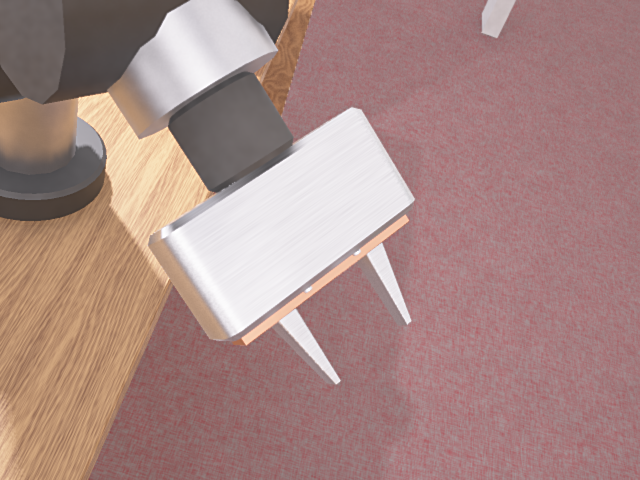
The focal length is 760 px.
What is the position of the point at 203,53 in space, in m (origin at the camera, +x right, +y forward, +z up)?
(-0.052, 0.339, 0.084)

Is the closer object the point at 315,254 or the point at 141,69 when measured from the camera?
the point at 141,69

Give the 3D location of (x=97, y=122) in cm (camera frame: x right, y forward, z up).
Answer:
(-24.3, 82.6, 12.9)

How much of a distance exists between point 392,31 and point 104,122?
6.618 ft

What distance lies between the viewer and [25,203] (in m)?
0.68

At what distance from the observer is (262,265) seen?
362 mm

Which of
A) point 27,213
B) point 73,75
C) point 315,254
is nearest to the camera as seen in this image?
point 73,75

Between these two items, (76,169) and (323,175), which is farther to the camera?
(76,169)

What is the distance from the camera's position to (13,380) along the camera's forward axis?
1.924ft

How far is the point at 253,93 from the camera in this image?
36.6 cm

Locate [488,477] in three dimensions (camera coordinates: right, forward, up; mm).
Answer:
(331, 1485, -467)

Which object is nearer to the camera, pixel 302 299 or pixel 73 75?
pixel 73 75

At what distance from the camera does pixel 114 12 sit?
0.32 meters

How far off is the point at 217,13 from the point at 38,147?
39.2cm

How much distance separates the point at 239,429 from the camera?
140.9 cm

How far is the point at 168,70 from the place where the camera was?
339 millimetres

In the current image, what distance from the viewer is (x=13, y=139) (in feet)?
2.19

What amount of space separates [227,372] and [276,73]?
0.69 metres

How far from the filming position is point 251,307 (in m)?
0.36

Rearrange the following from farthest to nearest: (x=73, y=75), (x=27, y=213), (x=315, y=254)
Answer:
(x=27, y=213)
(x=315, y=254)
(x=73, y=75)

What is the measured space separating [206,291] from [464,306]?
151.3 centimetres

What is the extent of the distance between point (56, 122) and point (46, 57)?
14.13 inches

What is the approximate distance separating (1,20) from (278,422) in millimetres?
1177
